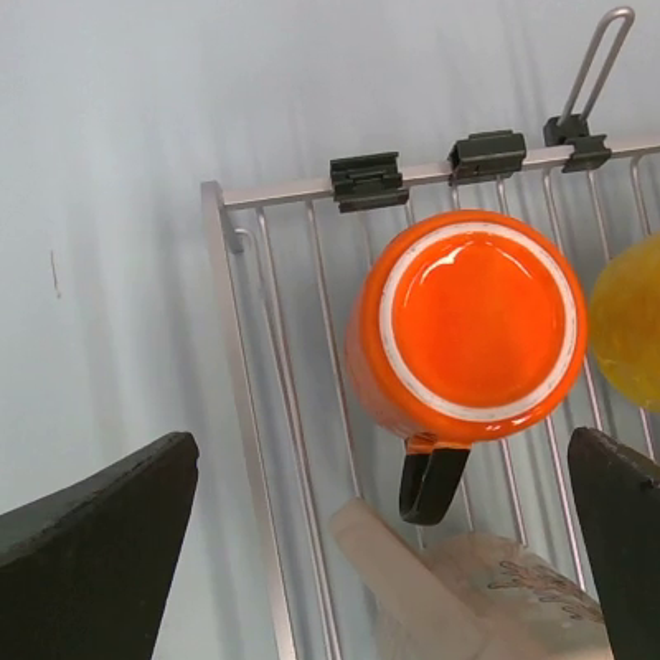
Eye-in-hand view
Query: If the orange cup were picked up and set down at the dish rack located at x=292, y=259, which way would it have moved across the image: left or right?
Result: Left.
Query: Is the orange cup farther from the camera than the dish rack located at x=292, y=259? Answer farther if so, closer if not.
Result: Closer.
